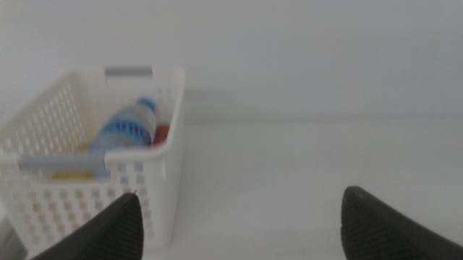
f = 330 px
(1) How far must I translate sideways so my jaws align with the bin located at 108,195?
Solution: left: 12.4 centimetres
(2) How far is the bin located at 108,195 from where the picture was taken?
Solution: 32.1 centimetres
